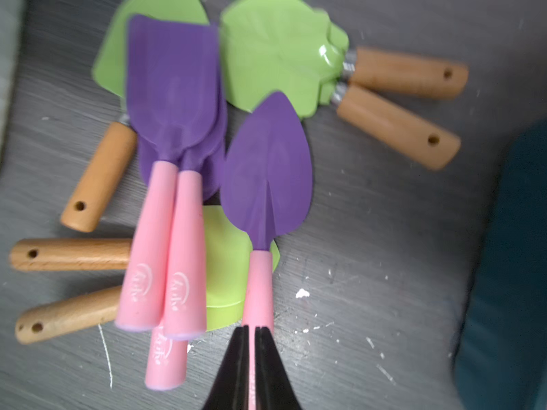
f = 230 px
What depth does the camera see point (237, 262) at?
Maybe 17.7 cm.
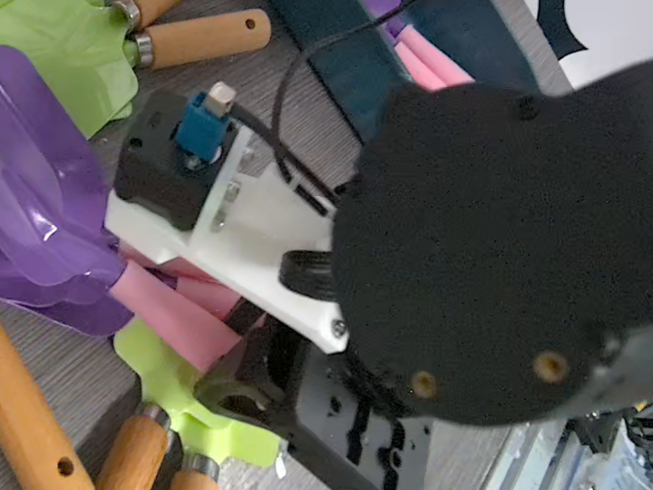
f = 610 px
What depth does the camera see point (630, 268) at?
Maybe 9.7 cm.
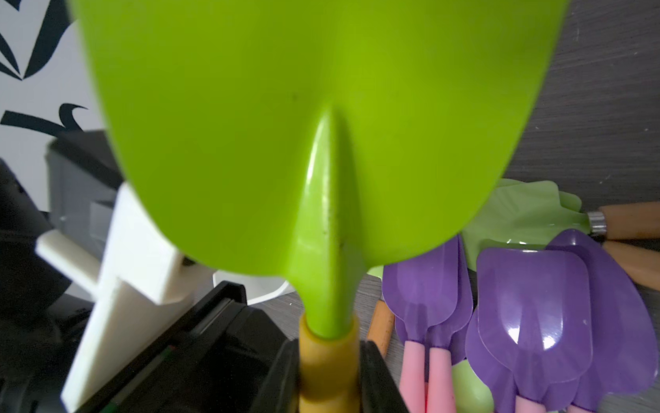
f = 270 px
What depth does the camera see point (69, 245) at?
Maybe 7.8 cm.
